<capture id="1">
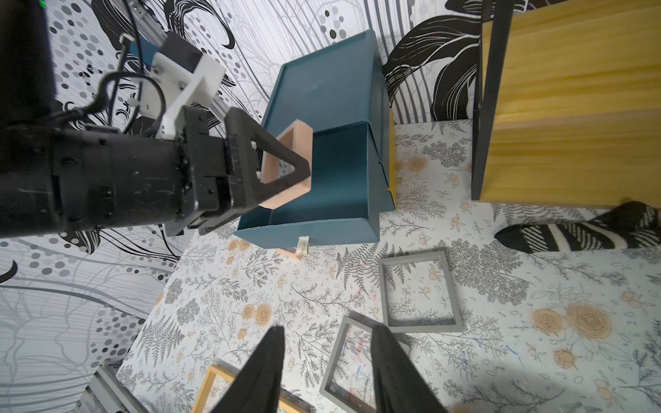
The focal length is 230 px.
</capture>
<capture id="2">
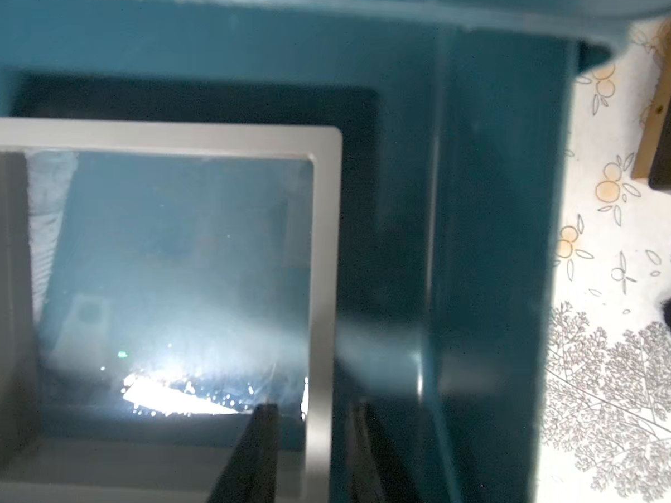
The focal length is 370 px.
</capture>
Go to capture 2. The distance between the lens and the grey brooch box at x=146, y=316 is 12.5 cm.
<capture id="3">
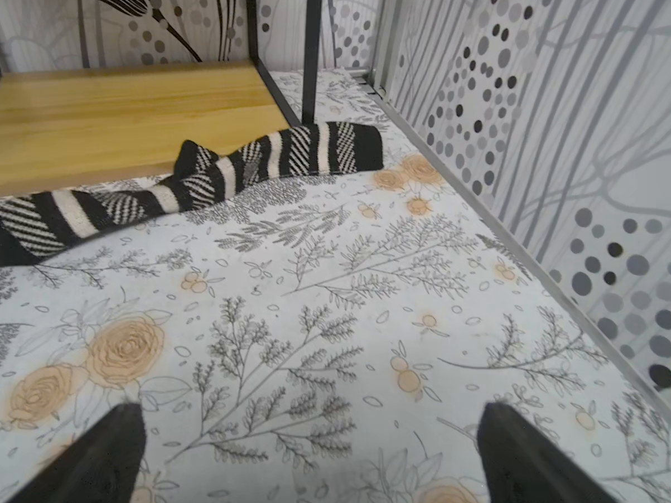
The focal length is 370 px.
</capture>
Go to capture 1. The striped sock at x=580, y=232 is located 40.4 cm from the end effector's fingertips.
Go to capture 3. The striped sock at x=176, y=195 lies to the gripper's left.
